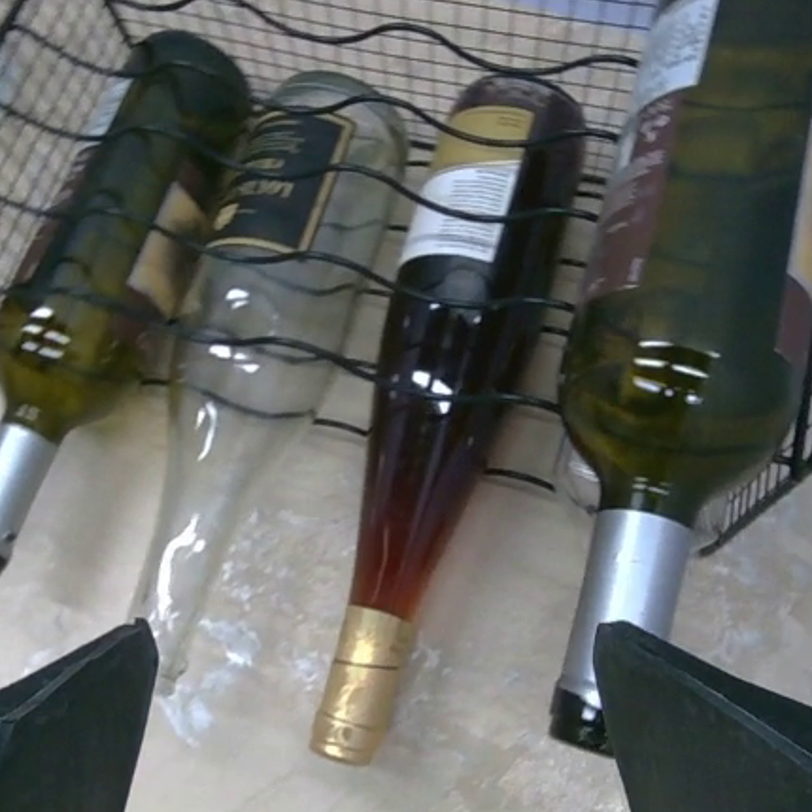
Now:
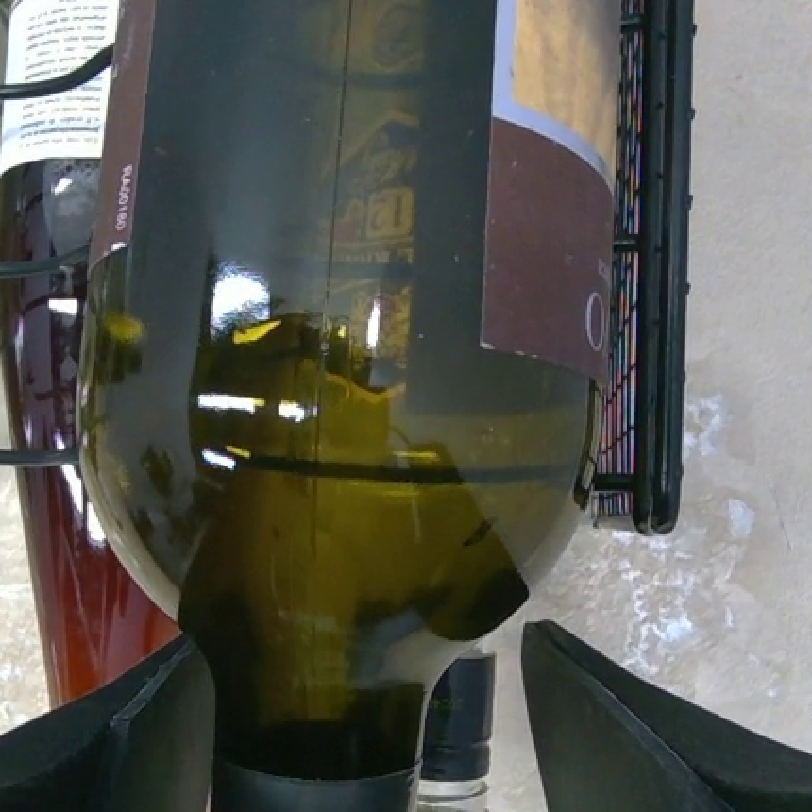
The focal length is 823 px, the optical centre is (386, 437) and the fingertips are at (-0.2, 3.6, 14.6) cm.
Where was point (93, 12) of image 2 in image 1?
[498, 186]
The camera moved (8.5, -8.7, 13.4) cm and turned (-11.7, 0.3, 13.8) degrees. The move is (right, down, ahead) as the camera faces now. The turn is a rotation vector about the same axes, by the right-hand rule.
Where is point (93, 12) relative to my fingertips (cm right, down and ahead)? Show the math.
Match in image 1: (498, 186)
Lens distortion: small
Corrected for the turn = (498, 186) rotated by (11.7, -0.3, -13.8) degrees = (413, -33)
Disparity in x = 413 − 93 = 320 px
Pixels from centre = 413 − 386 = 27 px
Depth = (focal length × move right − pixels from centre × move ahead) ÷ disparity = (823 × 8.5 − 27 × 13.4) ÷ 320 = (6995.5 − 361.8) ÷ 320 = 6633.7 ÷ 320 = 20.7 cm
Right of the camera ≈ -7.5 cm
Down from the camera ≈ -10.8 cm
From the fingertips = (right, down, depth) − fingertips = (-7.5, -10.8, 20.7) − (-0.2, 3.6, 14.6) = (-7.3, -14.4, 6.1) cm
Between the fingers? no
